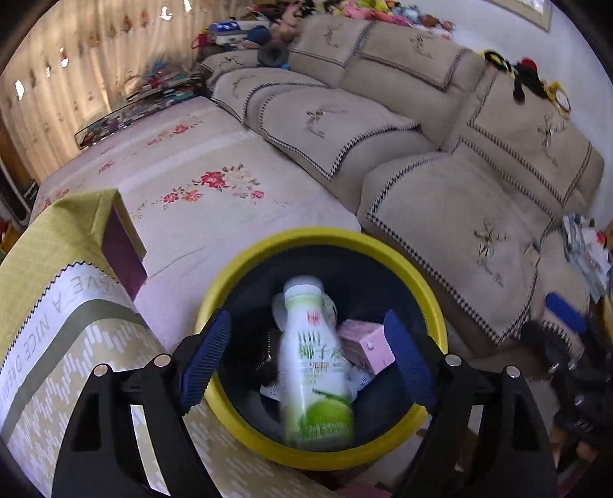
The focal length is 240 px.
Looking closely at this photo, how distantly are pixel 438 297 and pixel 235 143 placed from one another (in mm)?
1215

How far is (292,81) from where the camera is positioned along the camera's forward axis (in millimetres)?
1147

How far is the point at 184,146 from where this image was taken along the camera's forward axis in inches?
45.31

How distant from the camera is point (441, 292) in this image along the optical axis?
59.0 centimetres

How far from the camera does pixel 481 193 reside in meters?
0.66

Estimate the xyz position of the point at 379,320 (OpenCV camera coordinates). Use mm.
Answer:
(85, 76, 248)

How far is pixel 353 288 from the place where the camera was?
0.26 meters

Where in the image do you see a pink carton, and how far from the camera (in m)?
(365, 345), 0.221 m

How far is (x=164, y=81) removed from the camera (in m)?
1.46

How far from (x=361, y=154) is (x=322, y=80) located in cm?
96.6

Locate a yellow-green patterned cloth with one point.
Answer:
(56, 314)

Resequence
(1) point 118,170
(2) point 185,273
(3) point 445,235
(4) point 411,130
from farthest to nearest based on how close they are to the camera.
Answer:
(1) point 118,170 > (4) point 411,130 > (2) point 185,273 > (3) point 445,235

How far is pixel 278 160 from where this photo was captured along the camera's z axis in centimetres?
108.5

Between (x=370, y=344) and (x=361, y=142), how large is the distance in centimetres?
71.3

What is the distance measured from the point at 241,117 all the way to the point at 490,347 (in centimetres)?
157.2

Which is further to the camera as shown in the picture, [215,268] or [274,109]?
[274,109]

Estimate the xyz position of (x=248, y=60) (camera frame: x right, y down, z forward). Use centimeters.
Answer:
(-41.0, -142.3, 127.6)

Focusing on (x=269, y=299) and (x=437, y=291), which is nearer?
(x=269, y=299)

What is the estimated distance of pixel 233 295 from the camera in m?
0.22
